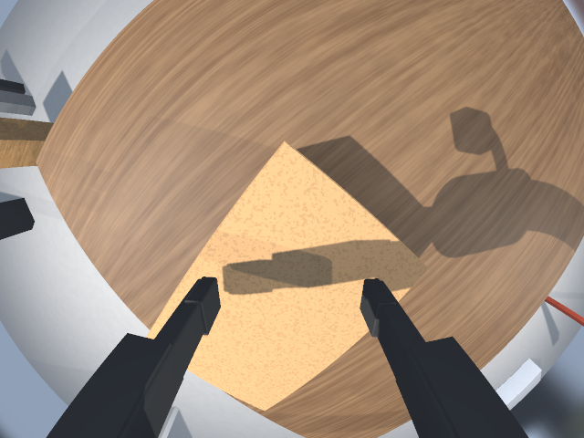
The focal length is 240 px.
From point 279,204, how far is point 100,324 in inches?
78.03

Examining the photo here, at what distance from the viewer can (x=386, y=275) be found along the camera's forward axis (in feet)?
0.465

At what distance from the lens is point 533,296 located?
0.233 m

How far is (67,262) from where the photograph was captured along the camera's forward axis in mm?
1180

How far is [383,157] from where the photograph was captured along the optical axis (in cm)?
19.7

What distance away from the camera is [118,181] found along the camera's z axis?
0.199 meters

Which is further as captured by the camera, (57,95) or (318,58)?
(57,95)

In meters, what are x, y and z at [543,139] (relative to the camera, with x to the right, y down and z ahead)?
(0.346, -0.110, 0.187)

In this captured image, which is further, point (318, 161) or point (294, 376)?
point (318, 161)

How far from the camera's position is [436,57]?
0.176 m

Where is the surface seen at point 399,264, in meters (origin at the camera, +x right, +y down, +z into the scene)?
(0.068, 0.029, 0.140)

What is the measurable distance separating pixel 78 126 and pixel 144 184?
129 mm

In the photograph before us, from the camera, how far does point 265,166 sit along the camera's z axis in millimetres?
129

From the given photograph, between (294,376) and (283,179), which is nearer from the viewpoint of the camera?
(283,179)

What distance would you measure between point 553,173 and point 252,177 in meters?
0.415

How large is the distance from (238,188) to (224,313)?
0.343 ft

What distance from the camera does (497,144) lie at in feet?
0.629
